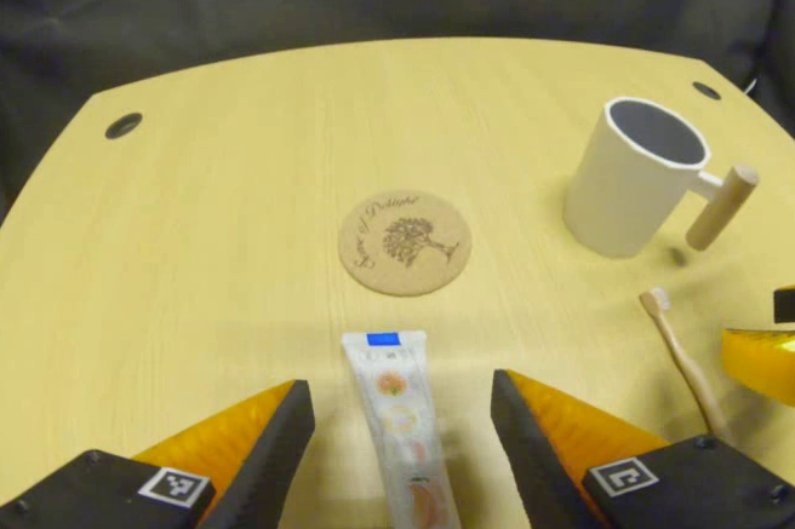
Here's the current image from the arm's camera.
Q1. how far is the white cup at <627, 167> from the white toothpaste tube at <384, 355> in real life
No need to be exact.
A1. approximately 0.20 m

Q2. Looking at the picture, what's the actual width of the round cork coaster? No need to be exact.
A2. approximately 0.10 m

Q3. How far back from the lens is the white cup? No need to be exact.
A3. approximately 0.21 m

Q4. Given the round cork coaster and the white toothpaste tube, return the one farther from the camera.
A4. the round cork coaster

